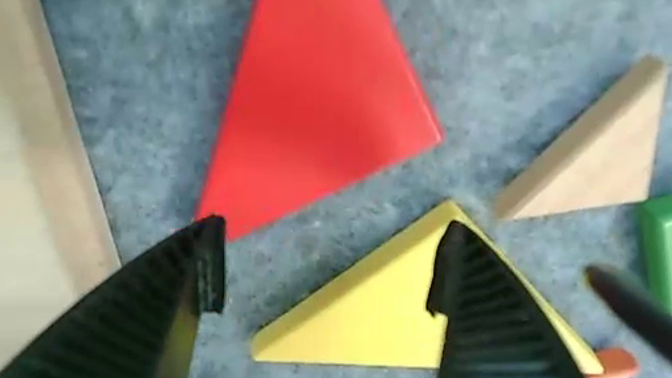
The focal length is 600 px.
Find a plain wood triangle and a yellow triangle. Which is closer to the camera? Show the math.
Plain wood triangle: at (594, 159), depth ≈ 13.4 cm
Yellow triangle: at (408, 315), depth ≈ 15.5 cm
Comparison: 13.4 < 15.5
Closer: plain wood triangle
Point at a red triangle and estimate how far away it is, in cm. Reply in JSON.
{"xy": [322, 69], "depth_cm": 13.0}
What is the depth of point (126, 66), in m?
0.137
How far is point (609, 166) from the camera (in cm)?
13.5
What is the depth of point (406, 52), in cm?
13.4
